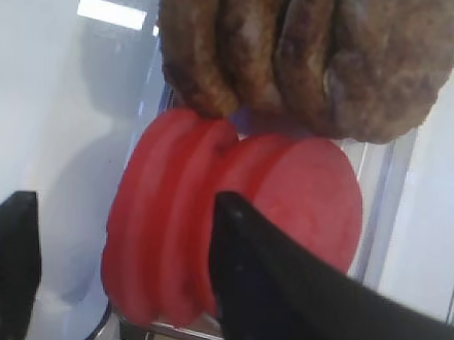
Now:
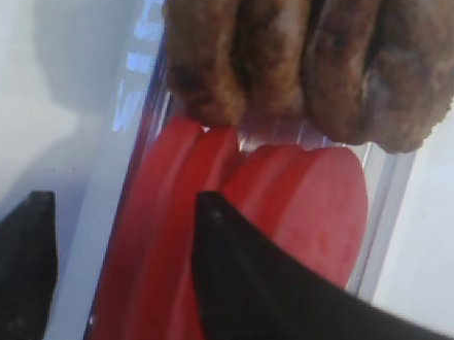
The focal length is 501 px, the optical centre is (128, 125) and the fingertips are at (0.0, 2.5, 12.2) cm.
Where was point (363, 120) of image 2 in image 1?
[332, 112]
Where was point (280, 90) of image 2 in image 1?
[256, 85]
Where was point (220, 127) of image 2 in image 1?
[214, 117]
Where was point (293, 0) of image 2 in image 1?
[254, 15]
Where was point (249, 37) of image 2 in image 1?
[226, 44]
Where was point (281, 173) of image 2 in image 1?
[265, 154]
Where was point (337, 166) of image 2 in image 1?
[319, 153]
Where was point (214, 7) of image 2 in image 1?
[190, 18]
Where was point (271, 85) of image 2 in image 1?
[248, 81]
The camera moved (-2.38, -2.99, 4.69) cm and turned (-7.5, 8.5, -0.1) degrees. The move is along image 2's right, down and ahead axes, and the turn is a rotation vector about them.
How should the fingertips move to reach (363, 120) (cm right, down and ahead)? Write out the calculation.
Same point in image 1: (332, 112)
Lens distortion: small
Without the rotation = (332, 112) rotated by (7.5, -8.5, 0.1) degrees = (252, 48)
Disparity in x = 252 − 363 = -111 px
Pixels from centre = 252 − 128 = 124 px
Depth = (focal length × move right − pixels from centre × move ahead) ÷ disparity = (501 × (-2.38) − 124 × 4.69) ÷ (-111) = (-1192.38 − 581.56) ÷ (-111) = -1773.94 ÷ (-111) = 16.0 cm
Right of the camera = (x − centre x) × depth ÷ focal length = (363 − 128) × 16.0 ÷ 501 = 7.5 cm
Down from the camera = (y − centre y) × depth ÷ focal length = (120 − 125) × 16.0 ÷ 501 = -0.2 cm
From the fingertips = (right, down, depth) − fingertips = (7.5, -0.2, 16.0) − (0.0, 2.5, 12.2) = (7.5, -2.7, 3.8) cm
Would closing now pinch that exact spot? no
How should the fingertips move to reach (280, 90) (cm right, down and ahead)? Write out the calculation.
Same point in image 1: (256, 85)
Lens distortion: small
Without the rotation = (256, 85) rotated by (7.5, -8.5, 0.1) degrees = (181, 20)
Disparity in x = 181 − 280 = -99 px
Pixels from centre = 181 − 128 = 53 px
Depth = (focal length × move right − pixels from centre × move ahead) ÷ disparity = (501 × (-2.38) − 53 × 4.69) ÷ (-99) = (-1192.38 − 248.57) ÷ (-99) = -1440.95 ÷ (-99) = 14.6 cm
Right of the camera = (x − centre x) × depth ÷ focal length = (280 − 128) × 14.6 ÷ 501 = 4.4 cm
Down from the camera = (y − centre y) × depth ÷ focal length = (90 − 125) × 14.6 ÷ 501 = -1.0 cm
From the fingertips = (right, down, depth) − fingertips = (4.4, -1.0, 14.6) − (0.0, 2.5, 12.2) = (4.4, -3.5, 2.4) cm
Would closing now pinch that exact spot? no
